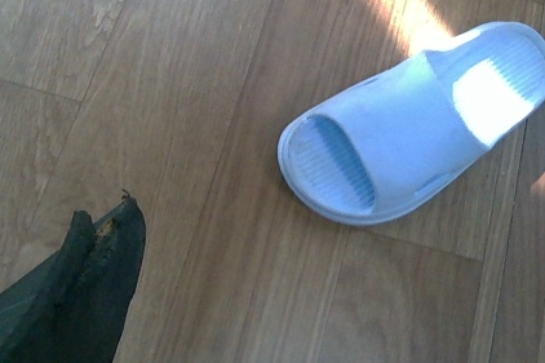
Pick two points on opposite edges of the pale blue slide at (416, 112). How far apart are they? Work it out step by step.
Physical span ≈ 9.8 cm
Endpoints: (394, 67), (451, 181)
Span in the image = sqrt((451 - 394)^2 + (181 - 67)^2) = 127 px
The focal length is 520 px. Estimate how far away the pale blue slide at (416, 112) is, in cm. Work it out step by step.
Depth = focal length * physical span / span in the image = 520 * 9.8 / 127 = 40.1 cm
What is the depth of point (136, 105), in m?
0.41
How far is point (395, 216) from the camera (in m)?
0.39
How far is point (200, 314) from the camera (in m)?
0.37
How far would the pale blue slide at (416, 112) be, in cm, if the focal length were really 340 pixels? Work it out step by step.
Depth = focal length * physical span / span in the image = 340 * 9.8 / 127 = 26.2 cm
